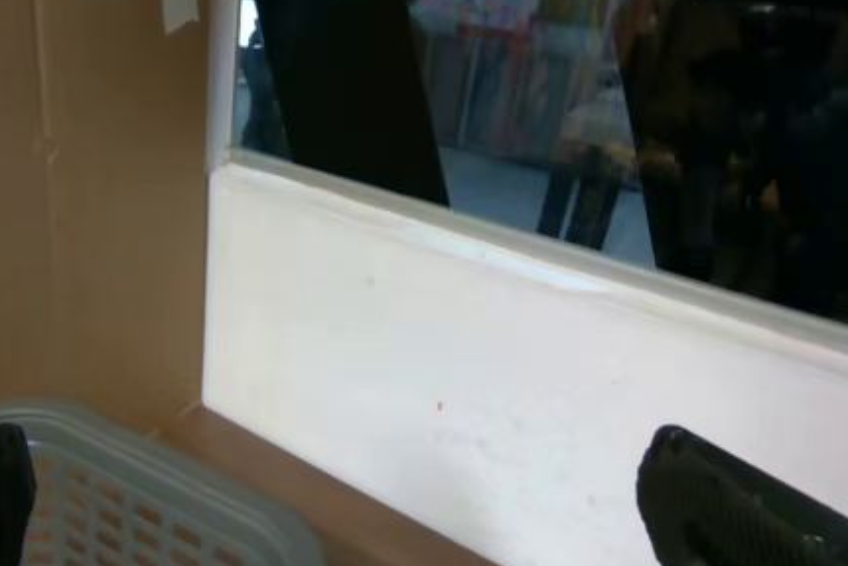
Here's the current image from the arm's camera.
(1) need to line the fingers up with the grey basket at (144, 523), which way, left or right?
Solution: Left, I think.
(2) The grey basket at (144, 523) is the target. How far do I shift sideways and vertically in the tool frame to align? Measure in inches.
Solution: The gripper should go 5.2 in left and 12.2 in down.
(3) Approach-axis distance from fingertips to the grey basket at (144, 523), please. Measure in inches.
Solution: Approximately 9.6 in.
